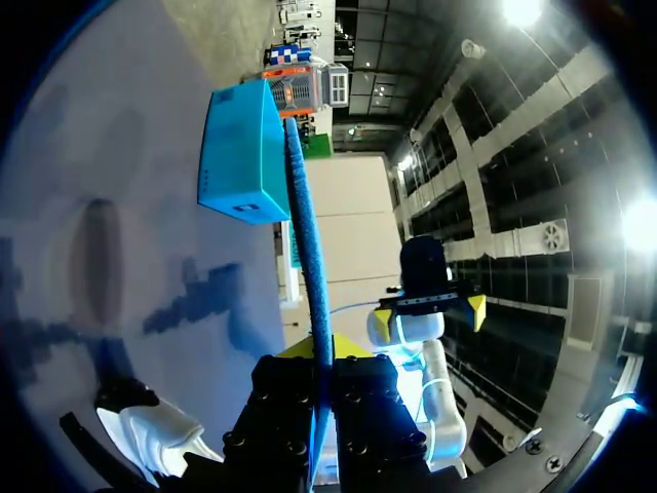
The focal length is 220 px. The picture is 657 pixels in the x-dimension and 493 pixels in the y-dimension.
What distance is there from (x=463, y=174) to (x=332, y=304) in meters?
4.855

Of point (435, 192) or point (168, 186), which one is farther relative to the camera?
point (435, 192)

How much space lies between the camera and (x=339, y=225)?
2.513m

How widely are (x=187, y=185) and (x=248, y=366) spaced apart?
499 millimetres

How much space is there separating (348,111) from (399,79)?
7.335 ft

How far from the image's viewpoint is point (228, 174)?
1.220 ft

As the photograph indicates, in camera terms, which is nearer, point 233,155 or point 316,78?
point 233,155

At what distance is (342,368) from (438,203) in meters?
6.861

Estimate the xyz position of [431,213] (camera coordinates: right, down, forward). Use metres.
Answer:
(3.309, -1.211, 6.219)

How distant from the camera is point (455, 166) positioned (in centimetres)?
477.5

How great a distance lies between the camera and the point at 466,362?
455.9cm

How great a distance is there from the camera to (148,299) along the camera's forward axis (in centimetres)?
21.7

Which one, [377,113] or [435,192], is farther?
[377,113]

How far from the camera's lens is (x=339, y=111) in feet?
21.462

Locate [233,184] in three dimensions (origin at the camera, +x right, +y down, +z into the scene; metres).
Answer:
(-0.177, -0.128, 0.372)

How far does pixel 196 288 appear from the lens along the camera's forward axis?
352 millimetres

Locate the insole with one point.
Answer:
[309,248]

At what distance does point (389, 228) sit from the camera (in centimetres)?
249.0
